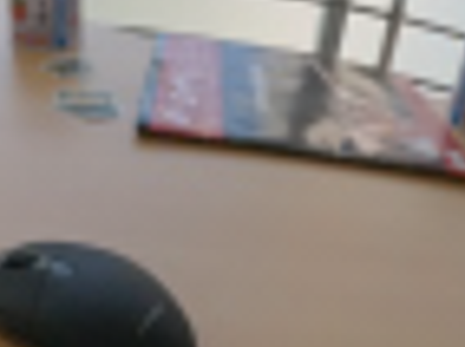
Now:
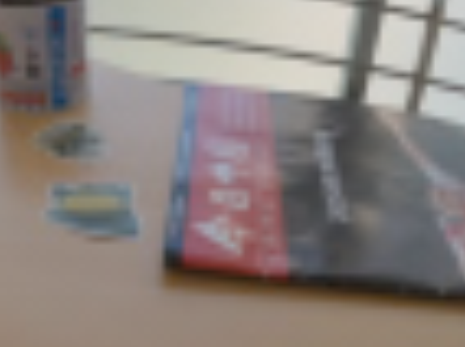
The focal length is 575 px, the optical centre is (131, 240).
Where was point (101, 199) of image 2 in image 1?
[93, 99]
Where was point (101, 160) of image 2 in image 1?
[93, 77]
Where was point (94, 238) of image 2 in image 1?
[90, 119]
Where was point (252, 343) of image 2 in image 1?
[196, 176]
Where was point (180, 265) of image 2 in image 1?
[147, 133]
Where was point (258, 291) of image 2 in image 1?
[203, 150]
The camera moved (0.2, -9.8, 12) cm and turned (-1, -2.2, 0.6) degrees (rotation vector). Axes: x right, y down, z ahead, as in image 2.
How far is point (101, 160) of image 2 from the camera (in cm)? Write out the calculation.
In image 1: (93, 77)
Lens distortion: too large to triangulate
Estimated depth ≈ 36.7 cm
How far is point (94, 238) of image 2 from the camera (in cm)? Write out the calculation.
In image 1: (90, 119)
Lens distortion: small
With the camera's turn undone = (90, 119) rotated by (1, 2.2, -0.6) degrees = (111, 109)
Parallax in y = 109 - 238 = -129 px
Pixels from centre = 109 - 240 = -131 px
Depth = (focal length × move down - pixels from centre × move ahead) / parallax = (575 × (-9.8) - (-131) × 12) / (-129) = (-5635 - (-1572)) / (-129) = -4063 / (-129) = 31.5 cm
